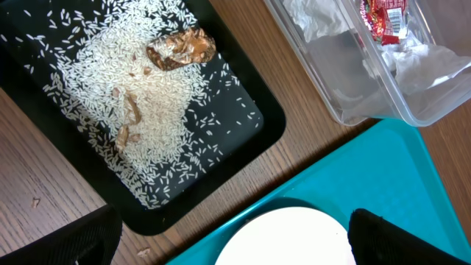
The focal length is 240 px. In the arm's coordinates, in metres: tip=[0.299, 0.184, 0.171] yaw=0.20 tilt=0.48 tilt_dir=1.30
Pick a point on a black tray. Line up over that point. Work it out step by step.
Black tray: at (149, 221)
Going straight down, the gripper lands at: (199, 158)
Error right in the picture ≈ -0.051 m
Error up in the picture ≈ -0.061 m
Picture right, in the arm's axes = (cos(yaw), sin(yaw)) = (cos(0.20), sin(0.20)) = (0.980, 0.199)
Picture up, in the arm's axes = (-sin(yaw), cos(yaw)) = (-0.199, 0.980)
Move = error right * picture right + error up * picture up = -0.051 * (0.980, 0.199) + (-0.061) * (-0.199, 0.980) = (-0.038, -0.070) m
Target = tip + move = (0.299, 0.184) + (-0.038, -0.070) = (0.261, 0.114) m
Distance to move = sqrt((-0.038)^2 + (-0.070)^2) = 0.080 m
Lined up to begin with (within 0.02 m)? 0.080 >= 0.02, so no
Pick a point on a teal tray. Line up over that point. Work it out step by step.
Teal tray: at (377, 176)
Going straight down, the gripper lands at: (199, 158)
Error right in the picture ≈ 0.236 m
Error up in the picture ≈ -0.029 m
Picture right, in the arm's axes = (cos(yaw), sin(yaw)) = (cos(0.20), sin(0.20)) = (0.980, 0.199)
Picture up, in the arm's axes = (-sin(yaw), cos(yaw)) = (-0.199, 0.980)
Move = error right * picture right + error up * picture up = 0.236 * (0.980, 0.199) + (-0.029) * (-0.199, 0.980) = (0.237, 0.019) m
Target = tip + move = (0.299, 0.184) + (0.237, 0.019) = (0.536, 0.203) m
Distance to move = sqrt(0.237^2 + 0.019^2) = 0.238 m
Lined up to begin with (within 0.02 m)? 0.238 >= 0.02, so no
